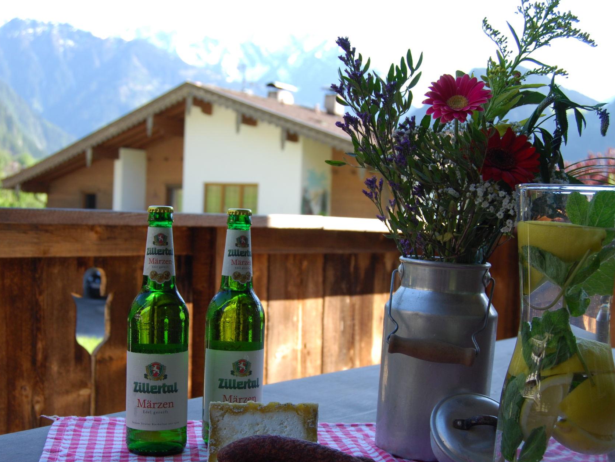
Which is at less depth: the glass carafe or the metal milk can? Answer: Looks like the glass carafe.
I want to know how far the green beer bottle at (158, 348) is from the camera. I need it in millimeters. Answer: It's about 1091 mm away.
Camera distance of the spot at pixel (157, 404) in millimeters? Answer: I'd estimate 1066 mm.
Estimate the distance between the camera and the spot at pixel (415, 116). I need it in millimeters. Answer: Approximately 1084 mm.
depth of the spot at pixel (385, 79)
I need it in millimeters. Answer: The camera is 1078 mm from the spot at pixel (385, 79).
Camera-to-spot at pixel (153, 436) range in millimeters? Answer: Around 1102 mm.
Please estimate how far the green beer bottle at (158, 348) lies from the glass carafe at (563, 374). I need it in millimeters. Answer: roughly 421 mm
